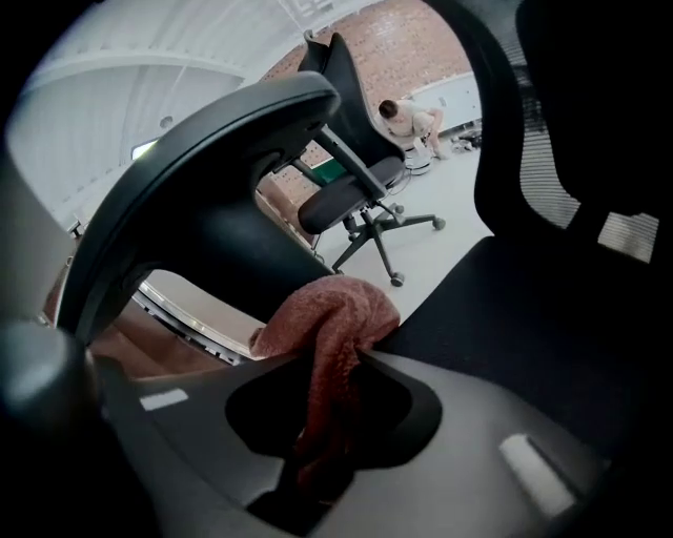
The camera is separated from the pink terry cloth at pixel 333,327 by 3.7 inches.
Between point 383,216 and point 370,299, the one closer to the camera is point 370,299.
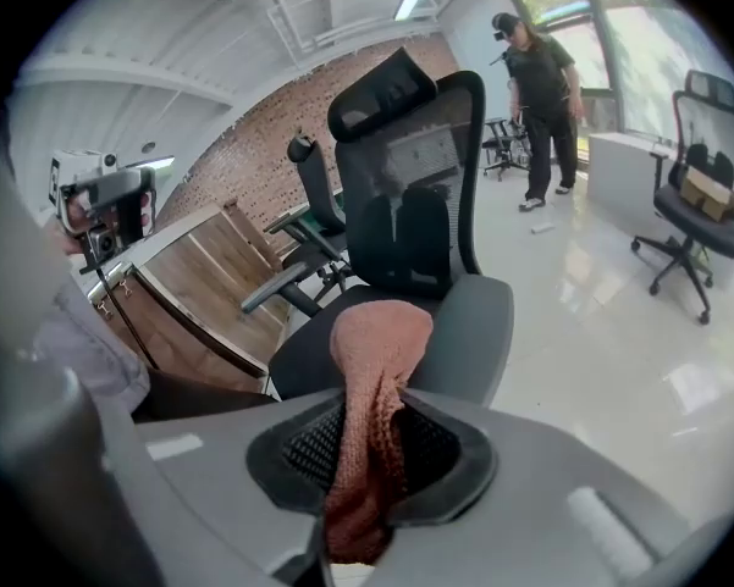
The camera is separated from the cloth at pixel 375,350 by 3.8 inches.
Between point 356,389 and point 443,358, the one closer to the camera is point 356,389.
